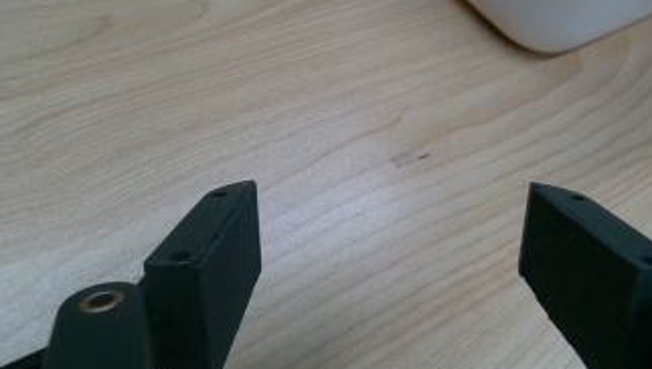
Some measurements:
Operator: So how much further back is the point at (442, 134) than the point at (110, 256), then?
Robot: 5.3 centimeters.
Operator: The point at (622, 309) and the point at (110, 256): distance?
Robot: 13.7 centimeters.
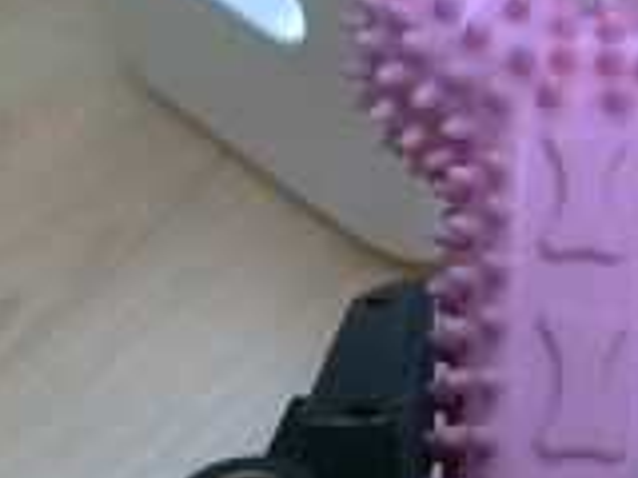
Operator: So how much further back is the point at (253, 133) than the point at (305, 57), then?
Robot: 6.0 centimeters.
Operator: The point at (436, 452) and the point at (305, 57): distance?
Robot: 15.2 centimeters.
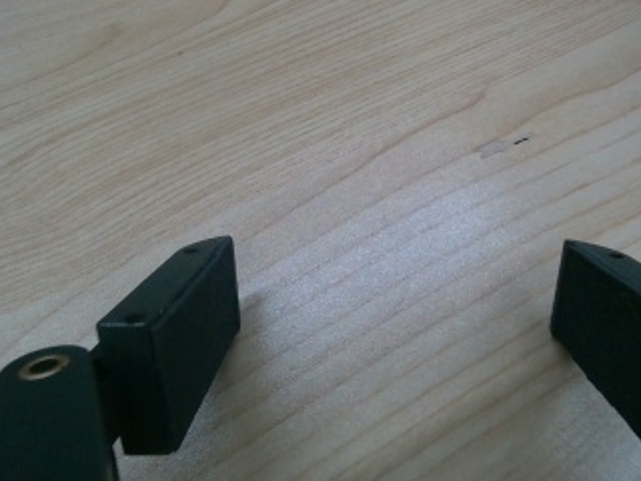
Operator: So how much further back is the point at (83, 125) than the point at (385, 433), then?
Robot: 4.7 centimeters.
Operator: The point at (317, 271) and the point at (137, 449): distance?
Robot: 5.7 centimeters.
